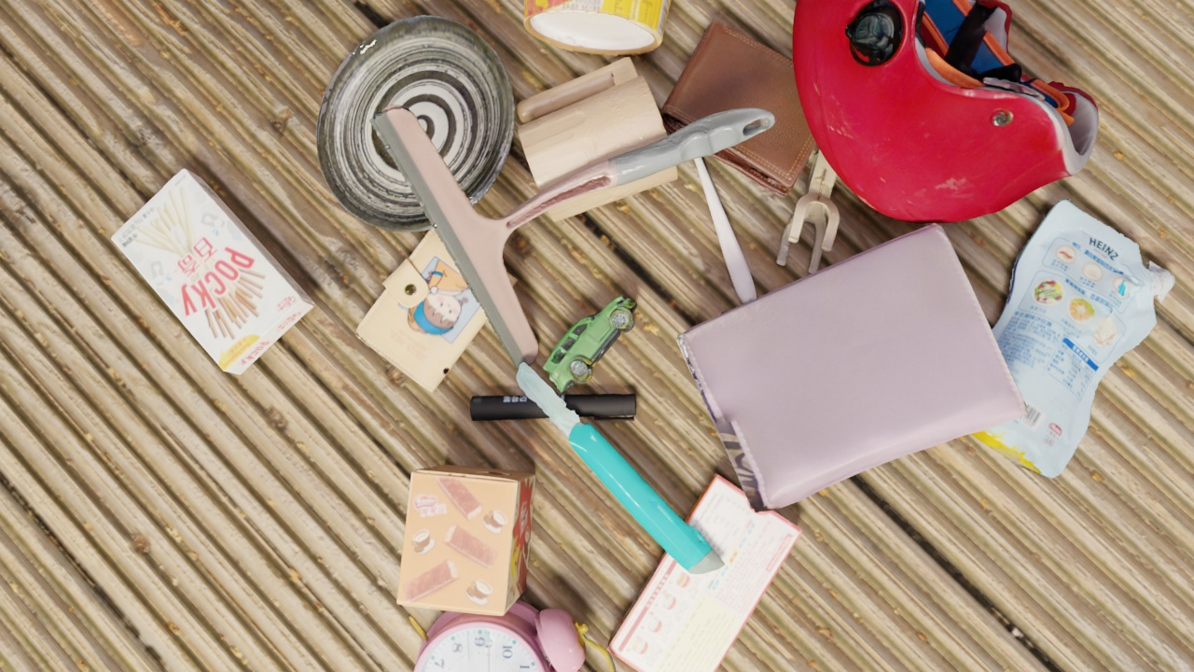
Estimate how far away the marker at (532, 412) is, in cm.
67.8
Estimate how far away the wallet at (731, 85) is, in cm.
67.6
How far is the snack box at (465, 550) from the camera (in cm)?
63.5
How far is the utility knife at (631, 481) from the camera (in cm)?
65.0
